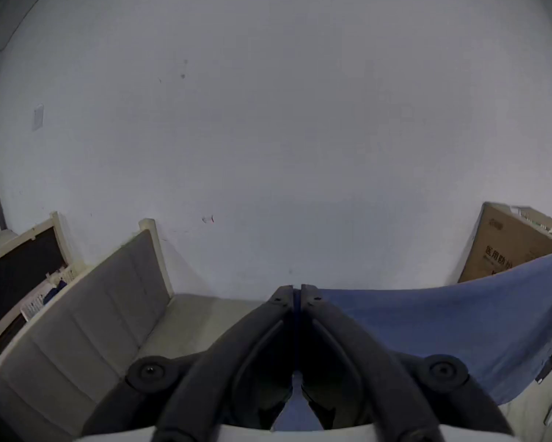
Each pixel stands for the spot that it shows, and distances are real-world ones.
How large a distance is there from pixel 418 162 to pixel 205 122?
787mm

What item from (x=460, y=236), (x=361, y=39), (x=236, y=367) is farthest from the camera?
(x=460, y=236)

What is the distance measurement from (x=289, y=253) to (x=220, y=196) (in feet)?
1.114

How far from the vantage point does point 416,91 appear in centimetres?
52.8

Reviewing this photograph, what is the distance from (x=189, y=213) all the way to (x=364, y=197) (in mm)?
663

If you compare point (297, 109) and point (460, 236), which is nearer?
point (297, 109)

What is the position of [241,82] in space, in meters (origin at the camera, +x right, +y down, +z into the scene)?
(-0.123, -0.455, 0.585)

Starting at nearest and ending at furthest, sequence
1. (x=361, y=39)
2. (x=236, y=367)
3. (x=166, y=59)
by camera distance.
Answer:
(x=236, y=367) → (x=361, y=39) → (x=166, y=59)

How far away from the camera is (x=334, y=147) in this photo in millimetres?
645

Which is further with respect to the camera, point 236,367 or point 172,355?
point 172,355

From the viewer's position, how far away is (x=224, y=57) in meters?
0.551

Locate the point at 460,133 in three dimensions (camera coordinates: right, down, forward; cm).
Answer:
(73.0, -33.3, 55.7)

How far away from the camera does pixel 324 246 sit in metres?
0.786

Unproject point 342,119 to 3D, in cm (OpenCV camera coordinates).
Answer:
(21.4, -33.2, 60.6)

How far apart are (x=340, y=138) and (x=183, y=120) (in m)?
0.555

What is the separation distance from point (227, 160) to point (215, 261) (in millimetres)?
418

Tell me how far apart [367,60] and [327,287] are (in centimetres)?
90.0

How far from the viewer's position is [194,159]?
2.287ft

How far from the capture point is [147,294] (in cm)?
71.6

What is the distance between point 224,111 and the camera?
24.73 inches

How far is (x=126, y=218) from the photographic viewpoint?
31.88 inches

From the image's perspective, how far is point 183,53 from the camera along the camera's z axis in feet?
1.796
